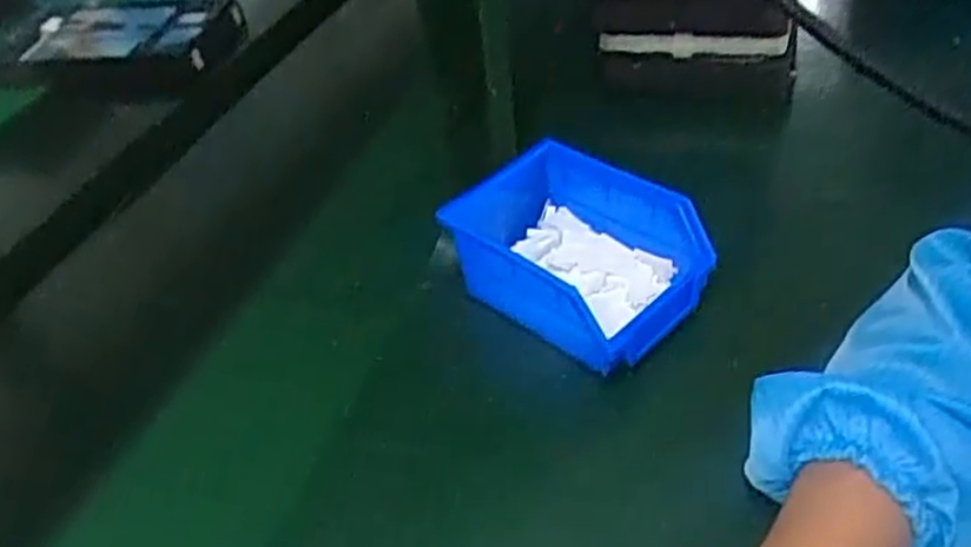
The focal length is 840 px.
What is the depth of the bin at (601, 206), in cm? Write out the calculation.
Opposite edges: (477, 185), (690, 314)
Actual size ≈ 15.9 cm
Apparent size = √((690 − 477)² + (314 − 185)²) = 249 px
Distance from the camera = focal length × actual size / apparent size = 840 × 15.9 / 249 = 53.6 cm
